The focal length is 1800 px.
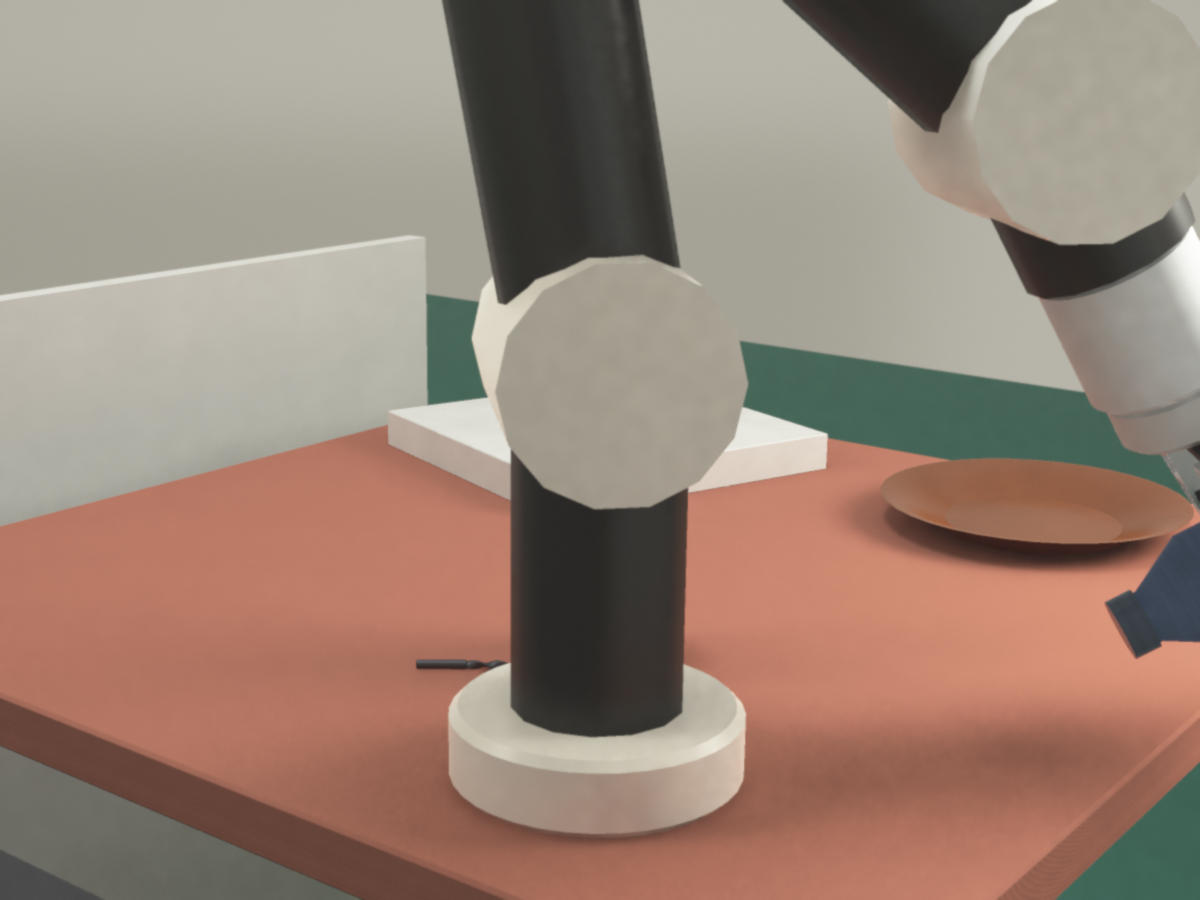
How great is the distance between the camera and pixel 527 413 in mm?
705

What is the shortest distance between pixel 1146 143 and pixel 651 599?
0.893ft

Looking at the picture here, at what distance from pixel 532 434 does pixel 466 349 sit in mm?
5418

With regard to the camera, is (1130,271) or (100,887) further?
(100,887)

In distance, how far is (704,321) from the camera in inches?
27.81

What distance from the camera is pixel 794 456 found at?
1.304 metres

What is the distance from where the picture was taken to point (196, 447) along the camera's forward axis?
1469 millimetres

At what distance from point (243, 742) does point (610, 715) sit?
18.9 centimetres

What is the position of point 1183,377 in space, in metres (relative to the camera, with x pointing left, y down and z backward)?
(-0.248, -0.031, -0.765)

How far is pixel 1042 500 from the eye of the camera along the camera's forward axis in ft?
4.056

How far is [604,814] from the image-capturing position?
74.1 cm

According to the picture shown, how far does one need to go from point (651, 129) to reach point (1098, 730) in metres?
0.372

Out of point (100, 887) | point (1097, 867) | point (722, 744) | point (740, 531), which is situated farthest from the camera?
point (1097, 867)

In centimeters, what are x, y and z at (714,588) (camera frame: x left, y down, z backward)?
(-6.8, 8.2, -106.0)

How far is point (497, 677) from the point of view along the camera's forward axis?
82.6cm

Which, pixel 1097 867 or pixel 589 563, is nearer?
pixel 589 563

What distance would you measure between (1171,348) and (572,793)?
12.35 inches

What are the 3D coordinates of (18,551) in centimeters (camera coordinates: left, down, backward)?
(35.9, 6.3, -111.1)

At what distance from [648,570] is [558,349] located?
109 millimetres

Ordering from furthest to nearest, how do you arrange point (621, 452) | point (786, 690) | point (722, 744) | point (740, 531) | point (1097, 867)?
point (1097, 867)
point (740, 531)
point (786, 690)
point (722, 744)
point (621, 452)

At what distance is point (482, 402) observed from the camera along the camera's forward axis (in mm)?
1400

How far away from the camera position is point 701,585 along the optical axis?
1.065 m
